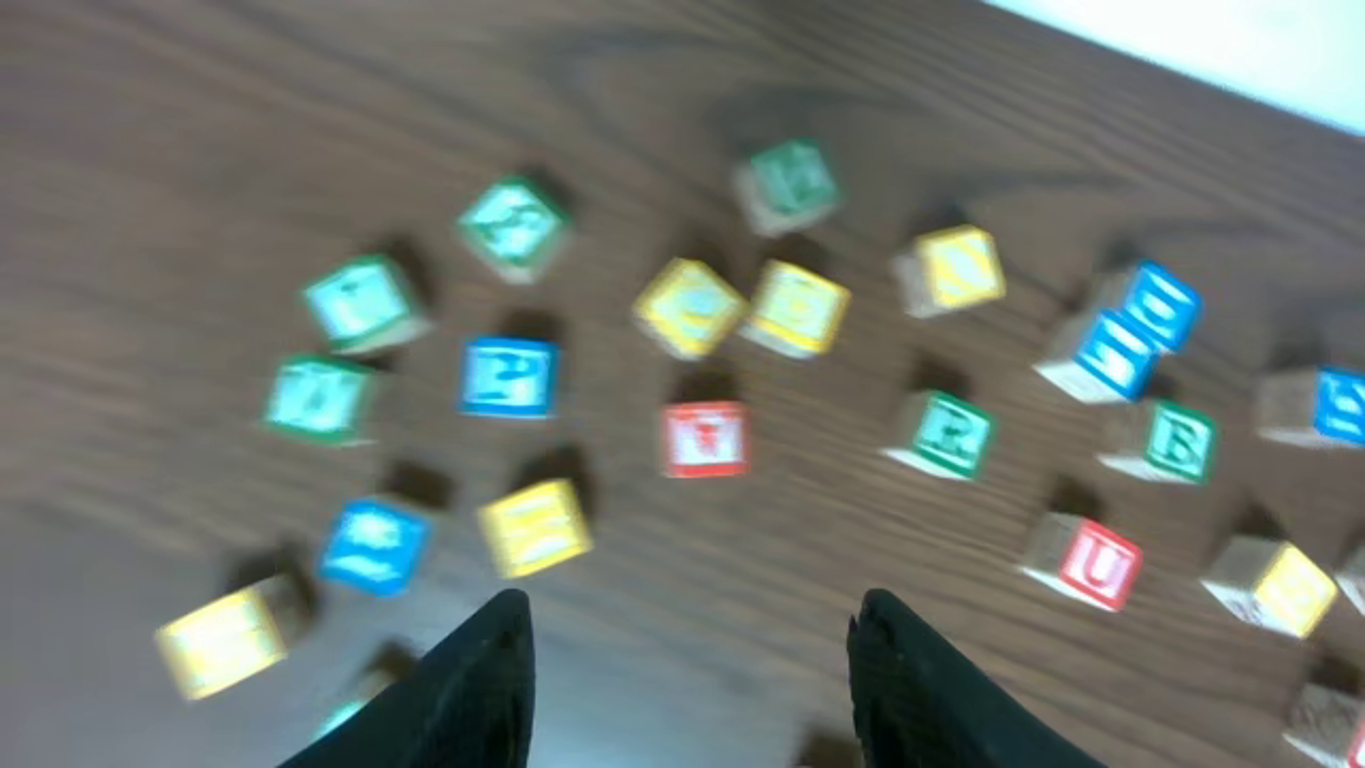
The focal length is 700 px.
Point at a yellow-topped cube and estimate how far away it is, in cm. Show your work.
Pixel: (534, 521)
Edges: (491, 545), (579, 511)
Size in pixels = √((579 − 491)² + (545 − 511)²) = 94 px
Actual size ≈ 3.6 cm
Distance from the camera = focal length × actual size / size in pixels = 700 × 3.6 / 94 = 26.8 cm
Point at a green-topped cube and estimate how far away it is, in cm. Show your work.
Pixel: (515, 225)
Edges: (485, 262), (545, 195)
Size in pixels = √((545 − 485)² + (262 − 195)²) = 90 px
Actual size ≈ 3.7 cm
Distance from the camera = focal length × actual size / size in pixels = 700 × 3.7 / 90 = 28.8 cm
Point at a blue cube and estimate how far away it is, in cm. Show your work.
Pixel: (508, 363)
Edges: (465, 374), (553, 382)
Size in pixels = √((553 − 465)² + (382 − 374)²) = 88 px
Actual size ≈ 3.4 cm
Distance from the camera = focal length × actual size / size in pixels = 700 × 3.4 / 88 = 27.0 cm
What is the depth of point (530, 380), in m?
0.275
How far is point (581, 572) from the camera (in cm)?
30.0
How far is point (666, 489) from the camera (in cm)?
30.7
